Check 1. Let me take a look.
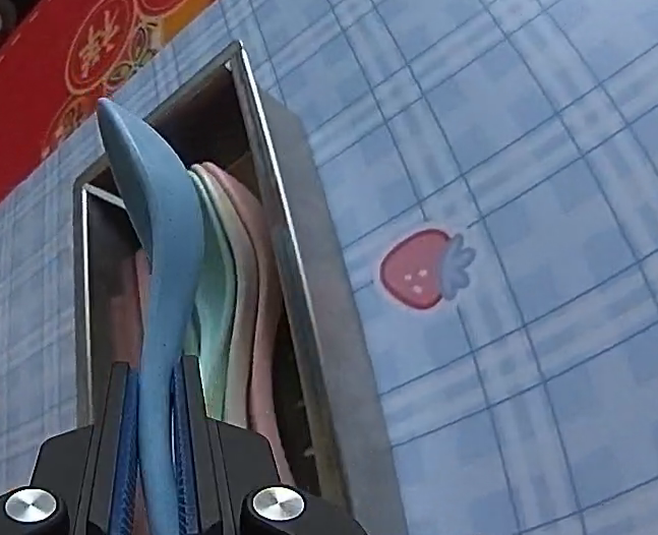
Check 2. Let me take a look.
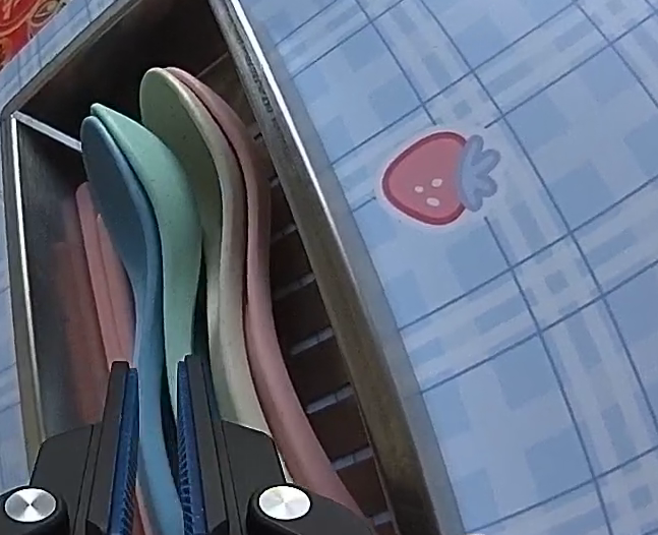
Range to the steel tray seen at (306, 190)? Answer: 4.8 inches.
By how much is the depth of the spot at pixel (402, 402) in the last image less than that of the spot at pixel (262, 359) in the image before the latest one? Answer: 2.9 inches.
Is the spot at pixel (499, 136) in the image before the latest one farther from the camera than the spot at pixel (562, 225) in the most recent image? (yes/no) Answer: Yes.
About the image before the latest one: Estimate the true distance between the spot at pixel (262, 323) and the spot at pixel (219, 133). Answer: 3.1 inches.
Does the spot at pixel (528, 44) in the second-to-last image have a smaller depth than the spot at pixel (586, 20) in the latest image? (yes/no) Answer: No.
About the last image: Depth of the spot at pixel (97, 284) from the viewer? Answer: 7.1 inches.
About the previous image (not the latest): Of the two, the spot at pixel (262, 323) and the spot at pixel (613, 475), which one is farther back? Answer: The spot at pixel (262, 323).
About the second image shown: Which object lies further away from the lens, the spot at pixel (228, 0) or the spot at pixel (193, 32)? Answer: The spot at pixel (193, 32).
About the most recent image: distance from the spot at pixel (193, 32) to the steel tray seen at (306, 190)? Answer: 3.3 inches.
